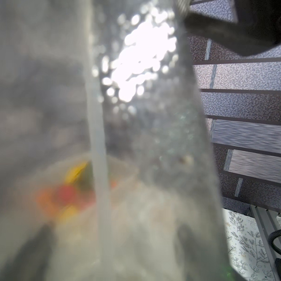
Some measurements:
Question: Tell me the distance between the point at (235, 149) and the point at (215, 165). (Unit: cm)
Answer: 8.3 centimetres

Question: The point at (235, 149) — depth, in cm?
Answer: 61.2 centimetres

Question: I'd like the distance from the camera to the point at (251, 248). (Unit: cm)
Answer: 45.8 centimetres

Question: Give the depth of the point at (257, 237) relative to the camera. (Unit: cm)
Answer: 49.5 centimetres

Question: Find the distance between the point at (265, 137) and the camera. (Unit: cm)
Answer: 57.5 centimetres

Question: the depth at the point at (277, 186), in cm?
Answer: 59.7 centimetres

